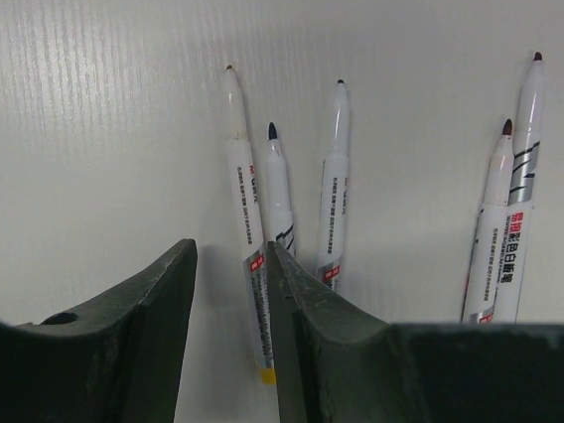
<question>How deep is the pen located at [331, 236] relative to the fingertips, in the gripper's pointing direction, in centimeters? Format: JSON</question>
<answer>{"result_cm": 1.2}</answer>
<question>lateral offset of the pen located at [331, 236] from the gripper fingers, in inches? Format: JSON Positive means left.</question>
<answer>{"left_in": -1.3}</answer>
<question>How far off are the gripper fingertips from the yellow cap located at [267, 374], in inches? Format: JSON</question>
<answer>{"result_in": 2.2}</answer>
